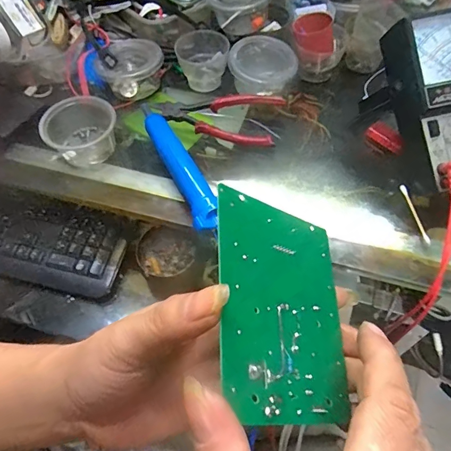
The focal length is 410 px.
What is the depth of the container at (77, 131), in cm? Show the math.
Edges: (38, 131), (114, 131)
Actual size across the view ≈ 8.3 cm
Size in the image = 114 - 38 = 76 px
Depth = focal length · actual size / size in the image = 410 · 8.3 / 76 = 44.8 cm
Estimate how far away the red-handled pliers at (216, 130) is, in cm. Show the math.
Edges: (163, 115), (286, 102)
Actual size across the view ≈ 14.1 cm
Size in the image = √((286 - 163)² + (115 - 102)²) = 124 px
Depth = focal length · actual size / size in the image = 410 · 14.1 / 124 = 46.6 cm
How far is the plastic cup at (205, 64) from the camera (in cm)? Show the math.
Edges: (202, 29), (202, 93)
Actual size across the view ≈ 7.9 cm
Size in the image = 93 - 29 = 64 px
Depth = focal length · actual size / size in the image = 410 · 7.9 / 64 = 50.6 cm
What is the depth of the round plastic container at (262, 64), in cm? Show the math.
Edges: (227, 63), (298, 63)
Actual size across the view ≈ 8.6 cm
Size in the image = 298 - 227 = 71 px
Depth = focal length · actual size / size in the image = 410 · 8.6 / 71 = 49.7 cm
